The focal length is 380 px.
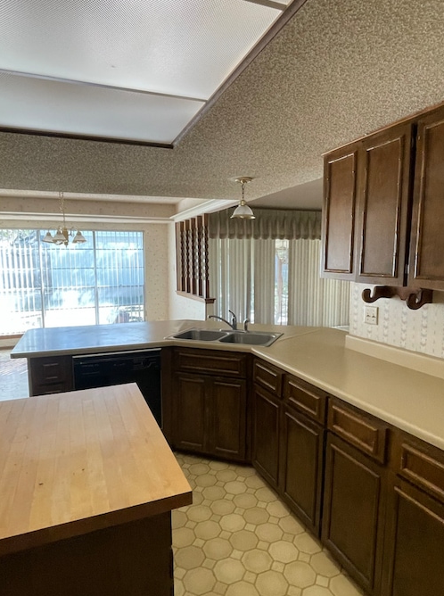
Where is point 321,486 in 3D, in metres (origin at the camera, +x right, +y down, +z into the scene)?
(0.51, 0.98, 1.94)

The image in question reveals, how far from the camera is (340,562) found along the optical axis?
181 cm

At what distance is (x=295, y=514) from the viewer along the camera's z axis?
7.24ft

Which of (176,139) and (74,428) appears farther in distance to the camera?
(176,139)

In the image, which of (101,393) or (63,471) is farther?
(101,393)

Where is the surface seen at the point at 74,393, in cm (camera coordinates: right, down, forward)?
(-69, 45, 178)

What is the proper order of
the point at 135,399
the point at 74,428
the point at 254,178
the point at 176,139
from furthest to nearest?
the point at 254,178 → the point at 176,139 → the point at 135,399 → the point at 74,428

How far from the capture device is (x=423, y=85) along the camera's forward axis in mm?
1415

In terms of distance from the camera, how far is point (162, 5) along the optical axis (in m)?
1.08

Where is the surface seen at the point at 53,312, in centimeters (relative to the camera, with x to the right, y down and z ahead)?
(-298, 27, 674)

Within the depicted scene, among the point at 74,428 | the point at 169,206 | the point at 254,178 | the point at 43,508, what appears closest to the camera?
the point at 43,508

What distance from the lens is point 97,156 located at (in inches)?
93.2

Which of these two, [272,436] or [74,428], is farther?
[272,436]

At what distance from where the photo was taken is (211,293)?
5.53m

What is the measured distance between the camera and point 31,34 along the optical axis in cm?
121

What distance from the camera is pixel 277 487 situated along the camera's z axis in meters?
2.34

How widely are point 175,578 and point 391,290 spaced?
6.23 feet

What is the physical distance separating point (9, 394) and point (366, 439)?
4.23 metres

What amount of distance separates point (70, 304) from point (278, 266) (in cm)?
375

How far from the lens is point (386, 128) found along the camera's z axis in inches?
71.9

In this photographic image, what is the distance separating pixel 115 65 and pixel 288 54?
0.62 meters

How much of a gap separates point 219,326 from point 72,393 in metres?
1.73

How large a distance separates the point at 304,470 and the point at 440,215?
4.79 feet
